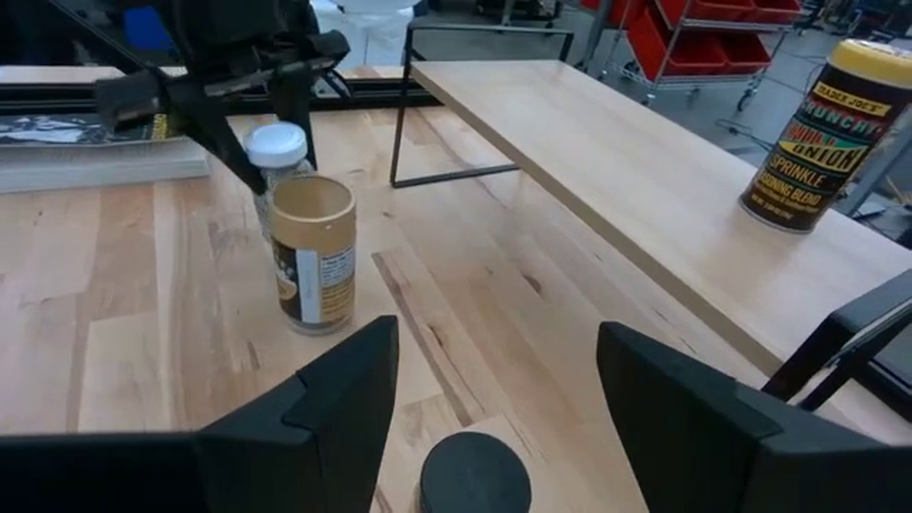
If this image were shown on a transparent display and viewed from its back, is the yellow lid to the left or right of the tan-lidded jar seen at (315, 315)?
left
To back away from the tan-lidded jar, should the gripper move toward the left or right side of the image?
right
Which way should the gripper move sideways to back away from the yellow lid, right or left, from the camera's view?
left
